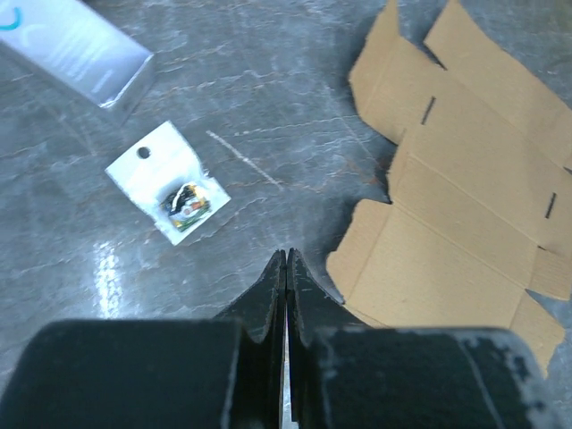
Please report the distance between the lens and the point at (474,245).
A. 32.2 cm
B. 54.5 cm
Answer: A
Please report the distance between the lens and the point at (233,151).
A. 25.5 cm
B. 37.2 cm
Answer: A
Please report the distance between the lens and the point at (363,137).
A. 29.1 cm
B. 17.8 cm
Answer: A
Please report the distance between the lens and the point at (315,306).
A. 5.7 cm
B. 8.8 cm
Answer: B
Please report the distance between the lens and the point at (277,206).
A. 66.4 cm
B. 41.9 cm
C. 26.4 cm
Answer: C
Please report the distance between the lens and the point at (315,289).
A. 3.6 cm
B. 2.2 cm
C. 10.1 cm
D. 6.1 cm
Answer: C
